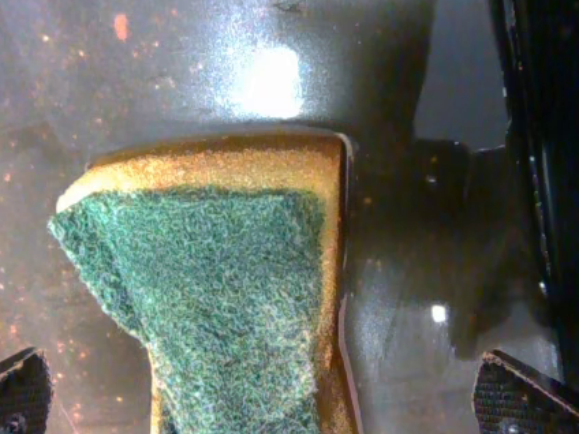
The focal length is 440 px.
Relative to my fingers, the sponge @ (193, 225) is on my left.
In the wrist camera image, pointing straight at the sponge @ (193, 225) requires the gripper to move up.
